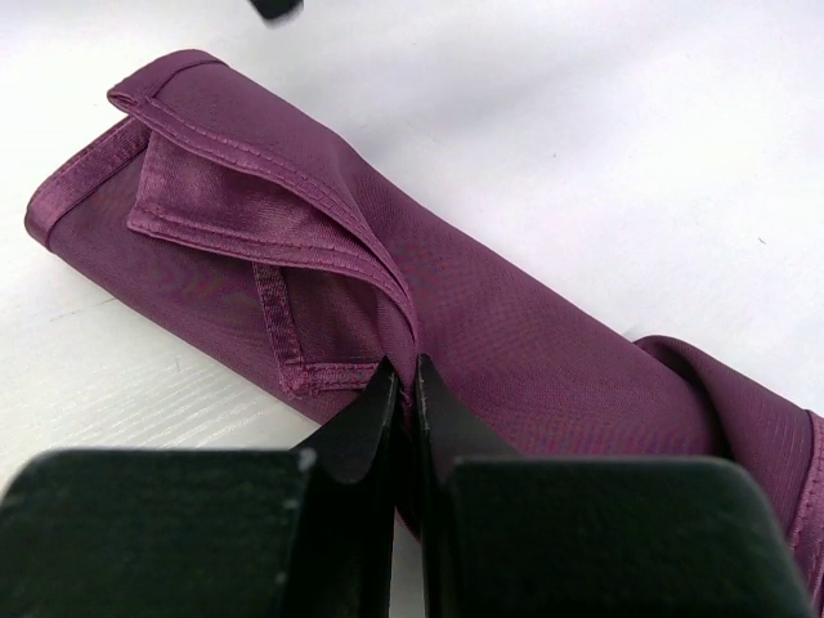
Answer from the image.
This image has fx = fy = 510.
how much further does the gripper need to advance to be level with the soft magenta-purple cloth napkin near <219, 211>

About 0.039 meters along the axis.

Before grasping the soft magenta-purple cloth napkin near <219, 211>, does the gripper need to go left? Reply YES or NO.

YES.

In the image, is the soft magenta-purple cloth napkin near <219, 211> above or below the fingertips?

In the image, the soft magenta-purple cloth napkin near <219, 211> is above the fingertips.

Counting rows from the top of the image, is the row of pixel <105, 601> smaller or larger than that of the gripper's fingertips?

The row number is larger for pixel <105, 601>.

